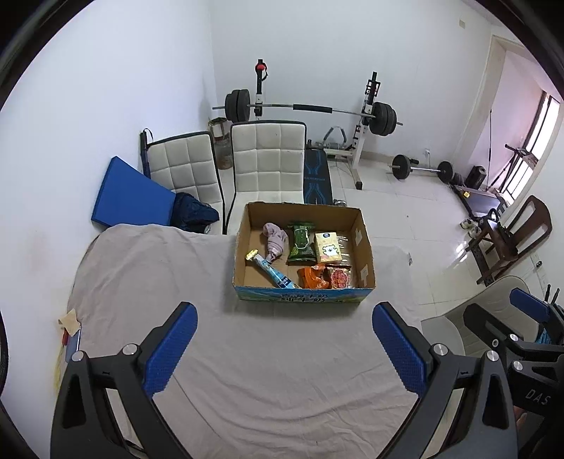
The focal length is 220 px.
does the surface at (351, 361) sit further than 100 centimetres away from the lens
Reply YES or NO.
NO
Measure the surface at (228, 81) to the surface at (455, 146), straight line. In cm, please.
271.0 centimetres
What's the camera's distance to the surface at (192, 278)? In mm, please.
563 millimetres
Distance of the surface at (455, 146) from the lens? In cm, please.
188.0 centimetres
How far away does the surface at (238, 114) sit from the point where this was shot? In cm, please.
151.0 centimetres
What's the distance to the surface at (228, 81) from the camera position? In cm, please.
158.9 centimetres
